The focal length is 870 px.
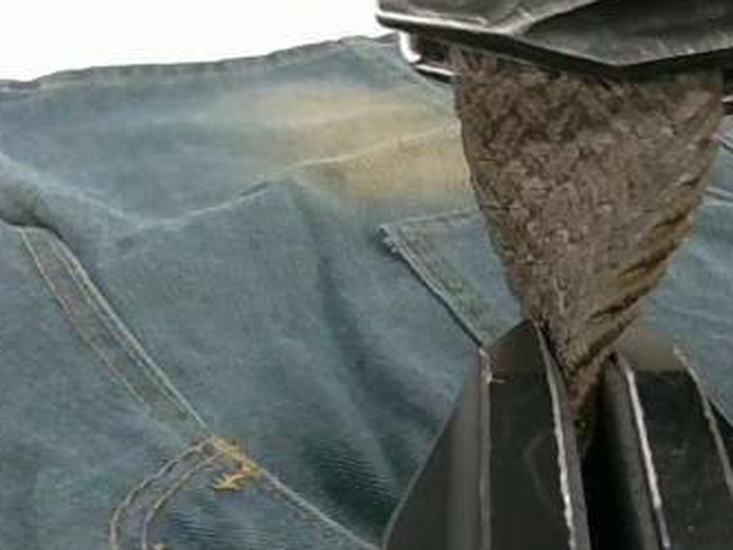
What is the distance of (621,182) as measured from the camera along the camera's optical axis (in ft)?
0.28

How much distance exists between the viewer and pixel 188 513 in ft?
0.63

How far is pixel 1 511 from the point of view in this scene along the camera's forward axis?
200 millimetres

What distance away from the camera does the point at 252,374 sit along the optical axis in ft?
0.76

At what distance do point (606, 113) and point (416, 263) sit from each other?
0.19 m

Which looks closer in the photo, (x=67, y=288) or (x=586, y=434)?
(x=586, y=434)

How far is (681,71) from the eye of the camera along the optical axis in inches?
3.37

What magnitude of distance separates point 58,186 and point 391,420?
16.7 centimetres

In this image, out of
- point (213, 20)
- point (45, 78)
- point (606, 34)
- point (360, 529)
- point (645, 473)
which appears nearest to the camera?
point (645, 473)

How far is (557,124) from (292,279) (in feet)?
0.60

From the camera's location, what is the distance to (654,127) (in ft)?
0.28

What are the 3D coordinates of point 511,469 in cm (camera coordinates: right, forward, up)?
(1.1, 6.8, -1.5)

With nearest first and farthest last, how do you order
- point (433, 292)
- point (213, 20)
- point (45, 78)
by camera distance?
point (433, 292) → point (45, 78) → point (213, 20)

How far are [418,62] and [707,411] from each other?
0.169 ft

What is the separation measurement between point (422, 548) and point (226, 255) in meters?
0.22

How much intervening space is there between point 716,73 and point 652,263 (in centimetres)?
2.1

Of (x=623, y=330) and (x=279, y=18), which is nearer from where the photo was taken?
(x=623, y=330)

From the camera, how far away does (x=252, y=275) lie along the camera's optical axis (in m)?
0.27

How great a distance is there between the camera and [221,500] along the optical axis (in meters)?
0.19

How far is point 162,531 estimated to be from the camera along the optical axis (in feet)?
0.62

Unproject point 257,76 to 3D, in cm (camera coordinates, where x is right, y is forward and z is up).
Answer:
(-5.2, 43.3, 9.6)

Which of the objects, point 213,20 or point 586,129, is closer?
point 586,129

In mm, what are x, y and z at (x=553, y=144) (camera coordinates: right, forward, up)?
(20, 90, 14)
